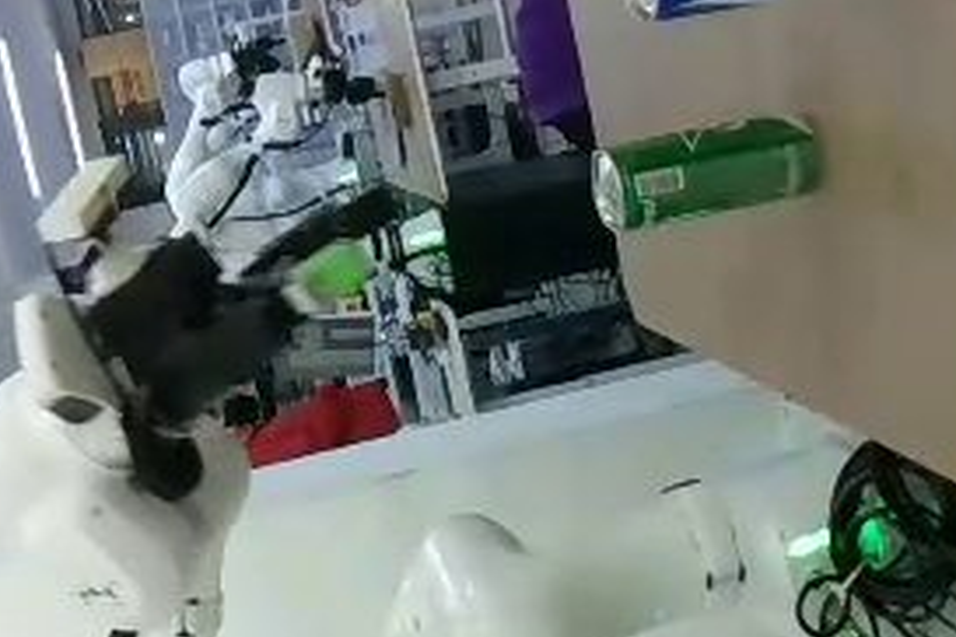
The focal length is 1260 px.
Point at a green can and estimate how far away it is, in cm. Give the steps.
Position in the image: (684, 176)
Endpoints: (697, 131), (714, 213)
Span in pixels = sqrt((714 - 697)**2 + (213 - 131)**2) = 84 px
True span ~ 5.0 cm
Distance = focal length * true span / span in pixels = 1260 * 5.0 / 84 = 75.0 cm
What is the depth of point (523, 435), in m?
2.107
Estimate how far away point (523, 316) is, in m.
3.986
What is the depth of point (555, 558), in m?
1.009
